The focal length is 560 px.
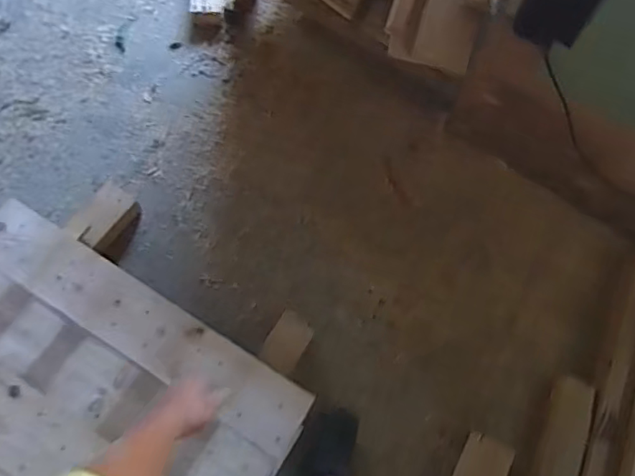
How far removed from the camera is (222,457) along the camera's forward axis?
1.26m

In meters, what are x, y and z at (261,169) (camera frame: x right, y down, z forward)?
(-0.148, -0.199, 1.589)

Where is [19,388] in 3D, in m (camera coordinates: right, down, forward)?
(-0.603, 0.296, 1.300)

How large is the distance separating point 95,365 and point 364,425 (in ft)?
2.02

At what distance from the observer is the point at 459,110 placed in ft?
4.60

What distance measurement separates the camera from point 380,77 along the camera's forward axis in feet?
5.27

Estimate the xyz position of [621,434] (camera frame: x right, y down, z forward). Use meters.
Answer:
(0.701, 0.443, 1.305)

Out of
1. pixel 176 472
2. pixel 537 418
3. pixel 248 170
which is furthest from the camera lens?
pixel 248 170

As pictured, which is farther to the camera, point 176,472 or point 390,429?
point 390,429

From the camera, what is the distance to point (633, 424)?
1.30 metres

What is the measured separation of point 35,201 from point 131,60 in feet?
1.58

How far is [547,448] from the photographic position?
135.8 cm

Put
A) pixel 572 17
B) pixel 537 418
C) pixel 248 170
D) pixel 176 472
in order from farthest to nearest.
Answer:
pixel 248 170, pixel 537 418, pixel 176 472, pixel 572 17

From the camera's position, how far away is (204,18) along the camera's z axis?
169.3 centimetres

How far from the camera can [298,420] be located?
130.3cm

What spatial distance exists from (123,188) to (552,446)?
1.23 metres

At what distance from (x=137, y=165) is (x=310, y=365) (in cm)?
69.3

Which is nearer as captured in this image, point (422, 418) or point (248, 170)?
point (422, 418)

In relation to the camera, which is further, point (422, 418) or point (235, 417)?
point (422, 418)

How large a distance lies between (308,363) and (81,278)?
554 millimetres

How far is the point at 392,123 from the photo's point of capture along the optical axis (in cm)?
160.6

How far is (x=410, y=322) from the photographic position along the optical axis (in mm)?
1456

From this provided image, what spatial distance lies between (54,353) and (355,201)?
784 mm
